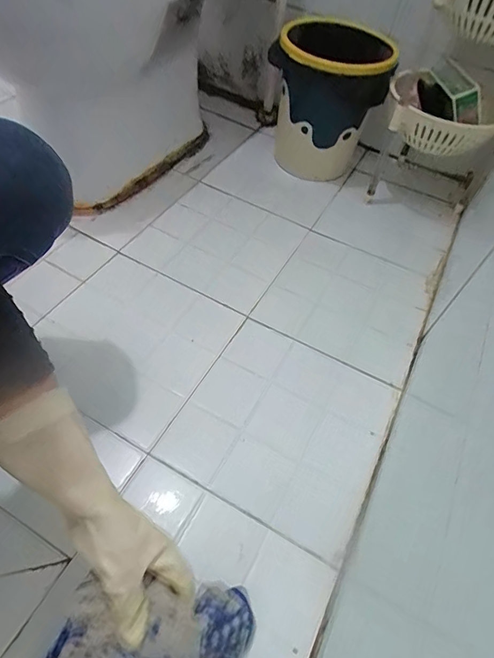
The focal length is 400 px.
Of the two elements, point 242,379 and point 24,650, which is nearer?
point 24,650

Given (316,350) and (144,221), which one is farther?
(144,221)

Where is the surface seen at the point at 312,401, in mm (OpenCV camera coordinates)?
(107, 119, 652)

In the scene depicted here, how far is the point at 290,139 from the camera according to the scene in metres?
0.951

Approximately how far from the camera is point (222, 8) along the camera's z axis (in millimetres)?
1084

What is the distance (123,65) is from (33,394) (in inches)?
31.52

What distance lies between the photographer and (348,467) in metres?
0.601

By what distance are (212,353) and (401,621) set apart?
44.9cm

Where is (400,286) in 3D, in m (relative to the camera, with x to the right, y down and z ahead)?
(0.309, -0.087, 0.804)

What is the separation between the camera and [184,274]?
0.801 meters

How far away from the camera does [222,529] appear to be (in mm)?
535

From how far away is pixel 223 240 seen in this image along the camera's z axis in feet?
2.902

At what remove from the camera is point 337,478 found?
0.590m

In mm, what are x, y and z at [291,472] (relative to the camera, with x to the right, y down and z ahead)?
(65, 211, 586)

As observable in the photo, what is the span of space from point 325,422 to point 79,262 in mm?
564

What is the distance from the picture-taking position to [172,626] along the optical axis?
0.357 m

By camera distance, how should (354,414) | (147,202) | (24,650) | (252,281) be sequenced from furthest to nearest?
(147,202) > (252,281) > (354,414) > (24,650)

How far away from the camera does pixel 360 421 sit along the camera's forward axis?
2.086 ft

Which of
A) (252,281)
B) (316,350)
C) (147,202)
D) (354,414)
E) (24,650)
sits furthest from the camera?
(147,202)

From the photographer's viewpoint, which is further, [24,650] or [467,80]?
[467,80]

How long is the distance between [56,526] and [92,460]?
23.2 centimetres

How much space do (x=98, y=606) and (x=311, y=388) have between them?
42.2 centimetres

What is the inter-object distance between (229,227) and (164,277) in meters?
0.211
